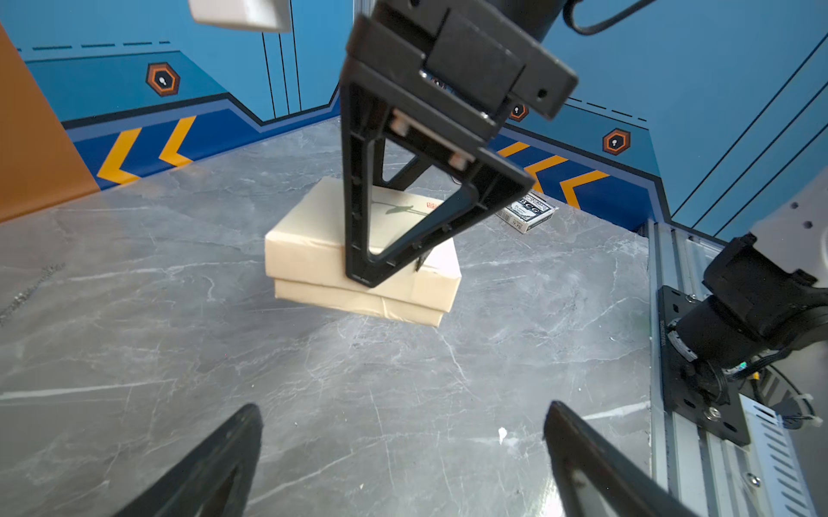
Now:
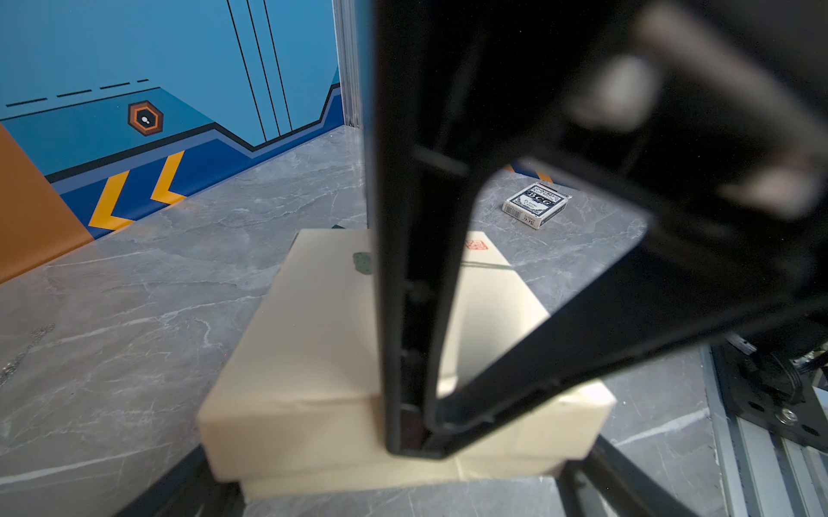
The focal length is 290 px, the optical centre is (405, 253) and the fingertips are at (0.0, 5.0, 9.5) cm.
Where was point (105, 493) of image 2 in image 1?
[113, 415]
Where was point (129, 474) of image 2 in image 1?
[136, 401]
